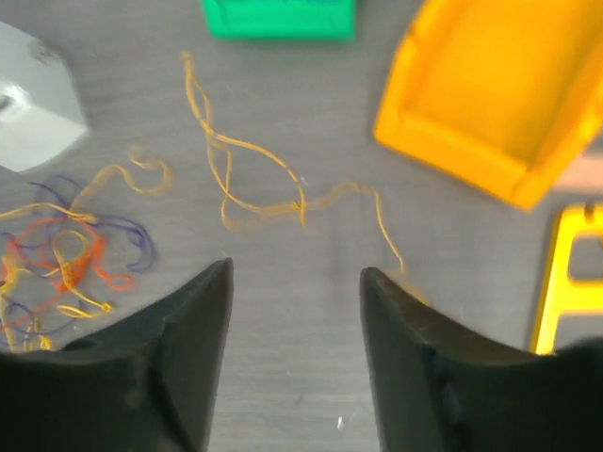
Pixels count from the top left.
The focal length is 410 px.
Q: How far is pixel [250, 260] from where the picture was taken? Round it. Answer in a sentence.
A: Measured from the camera, pixel [250, 260] is 34 centimetres away.
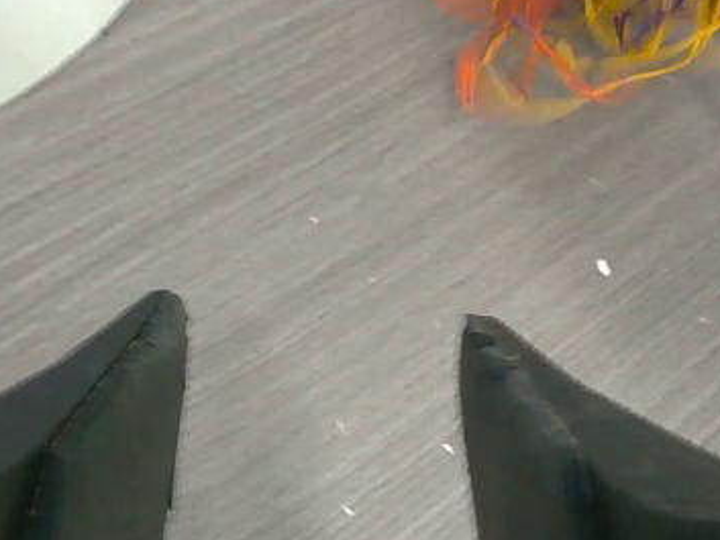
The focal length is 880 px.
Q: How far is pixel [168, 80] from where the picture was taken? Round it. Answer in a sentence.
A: Measured from the camera, pixel [168, 80] is 27 centimetres away.
